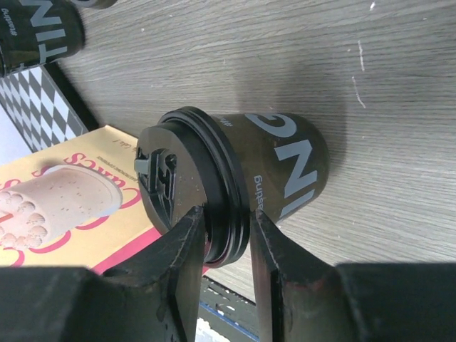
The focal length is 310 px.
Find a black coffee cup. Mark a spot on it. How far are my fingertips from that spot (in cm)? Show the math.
Where the fingertips would meet: pixel (227, 212), depth ≈ 14.9 cm
Black coffee cup: pixel (240, 163), depth ≈ 14.8 cm
Forward = object depth - fingertip depth = 14.8 - 14.9 = -0.1 cm
Right of the fingertips ≈ 0.6 cm
Down from the fingertips ≈ -2.3 cm
Straight-line distance = √(forward² + right² + down²) = √((-0.1)² + 0.6² + (-2.3)²) = 2.4 cm
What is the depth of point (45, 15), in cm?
31.8
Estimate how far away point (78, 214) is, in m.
0.265
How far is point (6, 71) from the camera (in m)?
0.311
